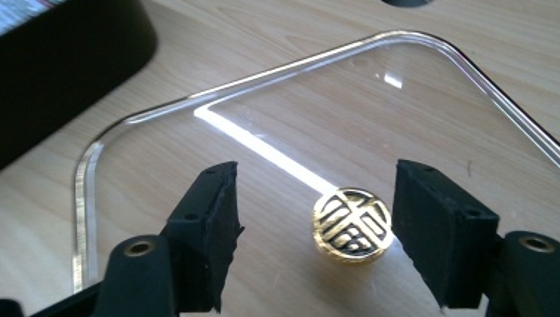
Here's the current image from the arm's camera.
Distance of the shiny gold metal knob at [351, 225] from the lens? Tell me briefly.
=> About 0.155 m from the camera.
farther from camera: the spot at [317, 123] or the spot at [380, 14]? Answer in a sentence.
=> I'd go with the spot at [380, 14].
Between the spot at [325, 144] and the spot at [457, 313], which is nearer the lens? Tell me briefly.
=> The spot at [457, 313].
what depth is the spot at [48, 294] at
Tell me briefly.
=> Roughly 0.157 m.
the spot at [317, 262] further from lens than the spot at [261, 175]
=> No.
